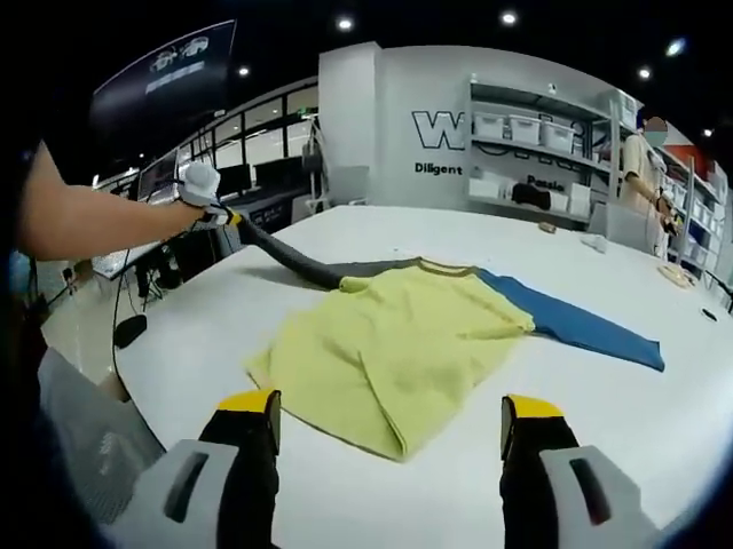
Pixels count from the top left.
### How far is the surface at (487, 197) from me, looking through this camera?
approximately 1.83 metres

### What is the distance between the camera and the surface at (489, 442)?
approximately 0.17 metres

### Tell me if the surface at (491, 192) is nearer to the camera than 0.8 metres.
no

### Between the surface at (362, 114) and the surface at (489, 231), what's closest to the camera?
the surface at (489, 231)

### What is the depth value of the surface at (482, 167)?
approximately 2.20 metres

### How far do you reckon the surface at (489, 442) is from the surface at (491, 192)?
approximately 2.09 metres

